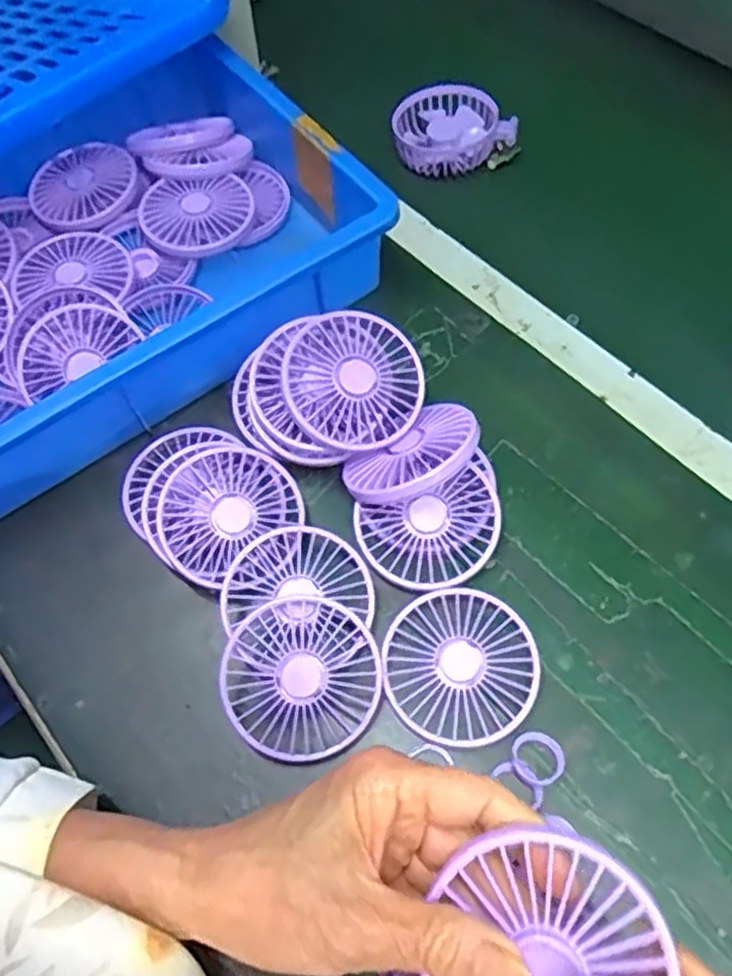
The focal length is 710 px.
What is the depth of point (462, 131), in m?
0.61
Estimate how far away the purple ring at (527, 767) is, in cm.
37.9
